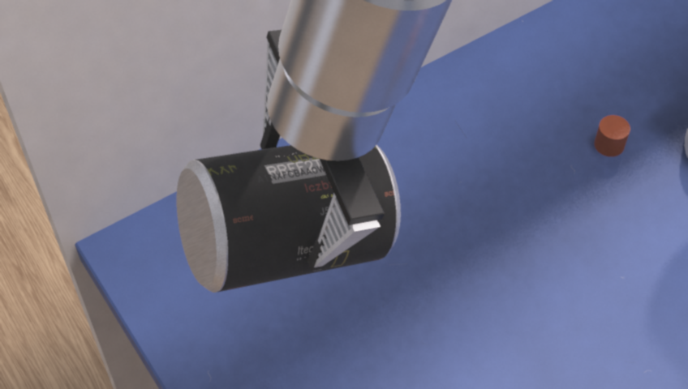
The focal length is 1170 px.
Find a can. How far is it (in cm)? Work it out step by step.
Pixel: (271, 215)
Edge pixels: (179, 231), (397, 187)
Size in the image = sqrt((397 - 179)^2 + (231 - 187)^2) = 222 px
Real size: about 12.6 cm
Distance from the camera = focal length * real size / size in the image = 1170 * 12.6 / 222 = 66.4 cm
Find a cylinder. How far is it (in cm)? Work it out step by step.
Pixel: (612, 135)
Edge pixels: (605, 156), (618, 116)
Size in the image = sqrt((618 - 605)^2 + (156 - 116)^2) = 42 px
Real size: about 3.7 cm
Distance from the camera = focal length * real size / size in the image = 1170 * 3.7 / 42 = 103.1 cm
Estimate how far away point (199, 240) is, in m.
0.642
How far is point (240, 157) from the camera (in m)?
0.641
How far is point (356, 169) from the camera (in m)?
0.586
